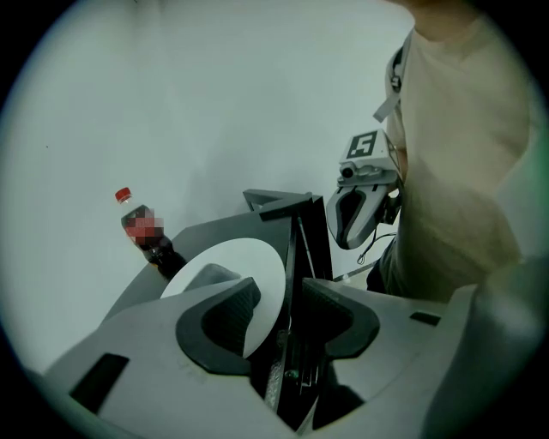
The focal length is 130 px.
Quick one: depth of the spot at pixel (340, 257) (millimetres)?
802 mm.
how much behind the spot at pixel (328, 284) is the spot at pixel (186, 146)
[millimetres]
360 mm.
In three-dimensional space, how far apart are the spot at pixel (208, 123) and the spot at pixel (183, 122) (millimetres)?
112 mm.
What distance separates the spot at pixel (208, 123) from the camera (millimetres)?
425 mm.
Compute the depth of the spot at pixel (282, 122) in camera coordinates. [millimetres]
470 mm.
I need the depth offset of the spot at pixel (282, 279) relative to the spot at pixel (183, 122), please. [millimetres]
-282 mm.
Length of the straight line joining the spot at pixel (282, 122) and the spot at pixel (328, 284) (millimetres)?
598 mm.
